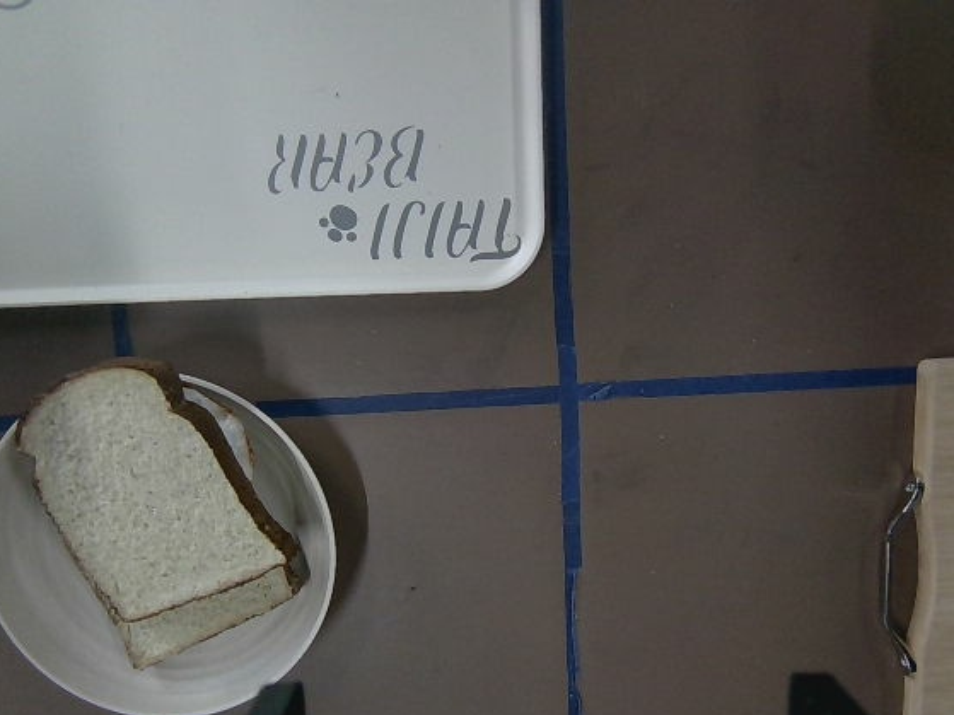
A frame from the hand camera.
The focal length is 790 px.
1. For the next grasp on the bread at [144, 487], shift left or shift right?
Left
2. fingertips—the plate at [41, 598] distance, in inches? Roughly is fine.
Approximately 16 inches
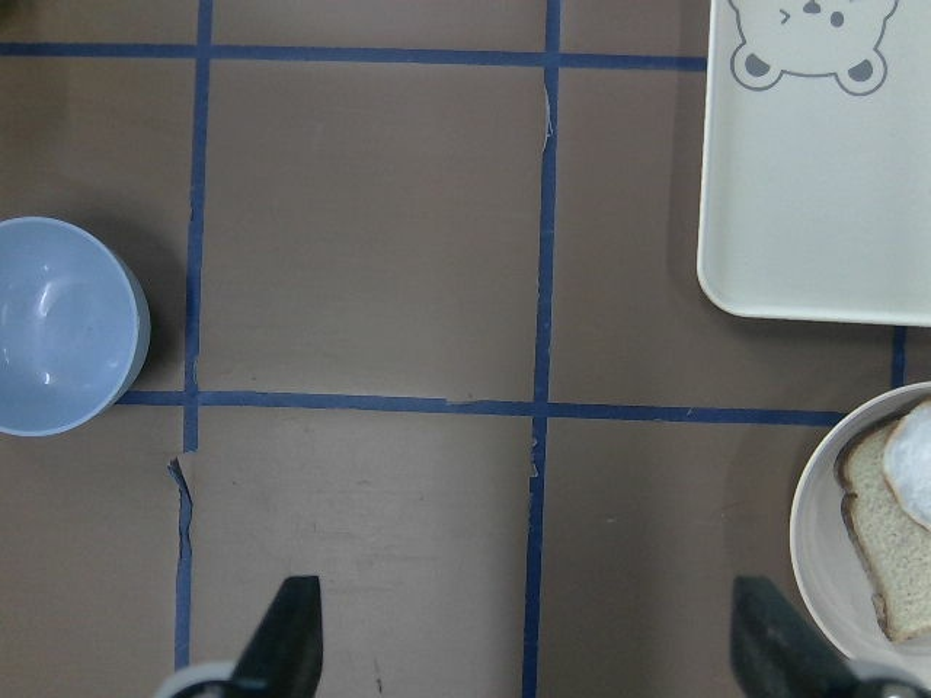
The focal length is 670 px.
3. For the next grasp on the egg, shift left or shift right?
Right
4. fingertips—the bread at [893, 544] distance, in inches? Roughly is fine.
Approximately 15 inches
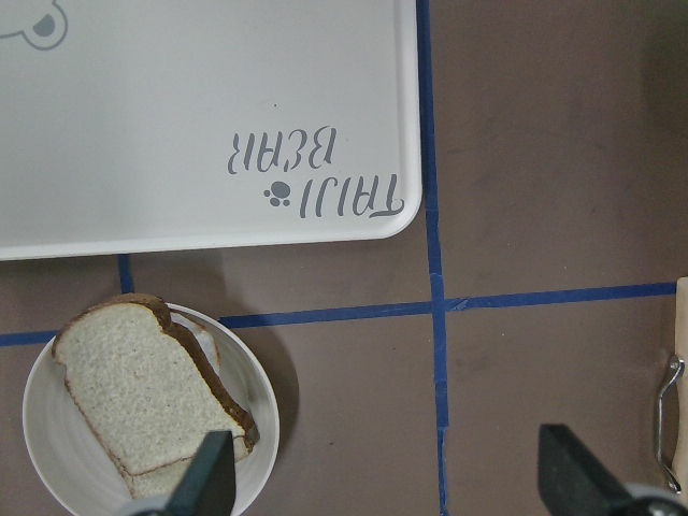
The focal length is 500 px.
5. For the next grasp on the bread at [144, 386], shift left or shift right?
Left
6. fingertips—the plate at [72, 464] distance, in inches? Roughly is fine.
Approximately 14 inches
